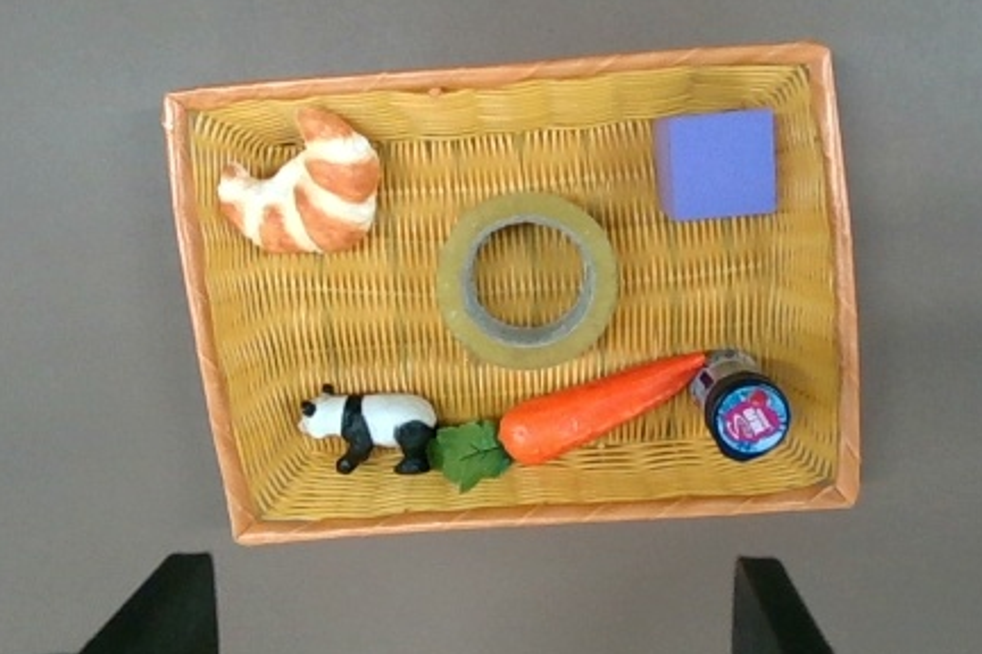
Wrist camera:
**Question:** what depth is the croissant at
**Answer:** 53.6cm

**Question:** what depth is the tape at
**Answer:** 54.9cm

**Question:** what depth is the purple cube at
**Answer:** 51.8cm

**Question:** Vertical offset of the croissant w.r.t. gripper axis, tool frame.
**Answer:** up 7.6cm

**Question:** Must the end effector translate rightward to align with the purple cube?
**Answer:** yes

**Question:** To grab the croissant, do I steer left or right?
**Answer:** left

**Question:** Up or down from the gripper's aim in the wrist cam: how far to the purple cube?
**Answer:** up 10.3cm

